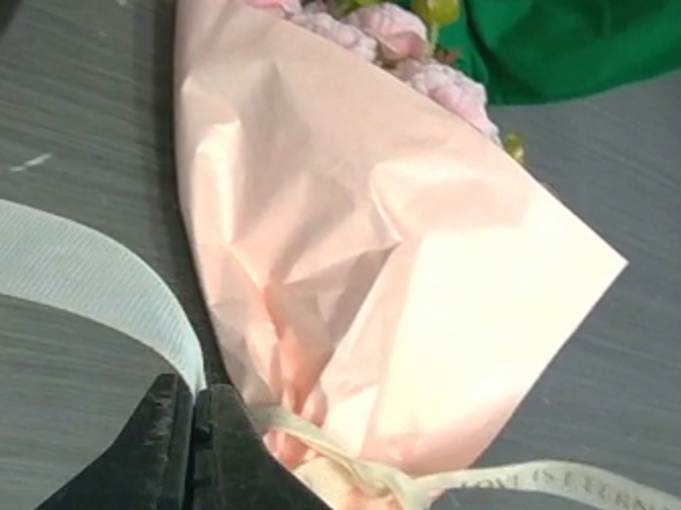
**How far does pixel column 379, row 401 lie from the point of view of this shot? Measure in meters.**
0.456

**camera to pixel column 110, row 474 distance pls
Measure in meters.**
0.099

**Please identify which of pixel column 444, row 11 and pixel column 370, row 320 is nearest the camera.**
pixel column 370, row 320

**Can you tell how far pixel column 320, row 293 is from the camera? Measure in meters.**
0.454

